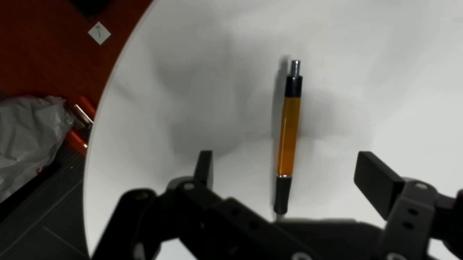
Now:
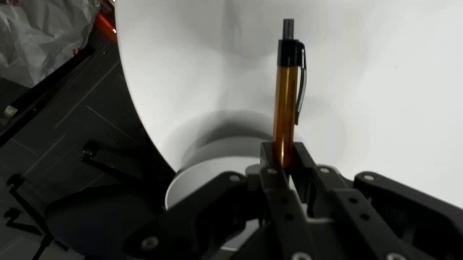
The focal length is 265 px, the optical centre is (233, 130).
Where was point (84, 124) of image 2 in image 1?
[37, 248]
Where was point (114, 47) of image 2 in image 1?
[83, 162]
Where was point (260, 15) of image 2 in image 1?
[250, 179]
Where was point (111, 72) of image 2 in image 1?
[76, 187]
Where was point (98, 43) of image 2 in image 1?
[66, 158]
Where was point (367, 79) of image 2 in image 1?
hidden
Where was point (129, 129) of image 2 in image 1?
hidden
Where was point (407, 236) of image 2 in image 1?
on the gripper
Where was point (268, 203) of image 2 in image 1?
on the gripper
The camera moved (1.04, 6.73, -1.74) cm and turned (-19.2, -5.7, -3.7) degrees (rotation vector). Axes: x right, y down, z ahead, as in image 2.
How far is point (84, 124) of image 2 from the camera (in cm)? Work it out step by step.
In image 1: (37, 248)
Lens distortion: small
Without the rotation = (37, 248) rotated by (19.2, 5.7, 3.7) degrees = (84, 138)
Disparity in y = 138 - 124 = 14 px
Pixels from centre = 138 - 130 = 8 px
Depth = (focal length × move down - pixels from centre × move ahead) / disparity = (265 × 6.73 - 8 × (-1.74)) / 14 = (1783.45 - (-13.92)) / 14 = 1797.37 / 14 = 128.4 cm
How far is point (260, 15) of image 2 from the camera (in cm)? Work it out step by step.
In image 1: (250, 179)
Lens distortion: small
Without the rotation = (250, 179) rotated by (19.2, 5.7, 3.7) degrees = (276, 91)
Disparity in y = 91 - 15 = 76 px
Pixels from centre = 91 - 130 = -39 px
Depth = (focal length × move down - pixels from centre × move ahead) / disparity = (265 × 6.73 - (-39) × (-1.74)) / 76 = (1783.45 - 67.86) / 76 = 1715.59 / 76 = 22.6 cm
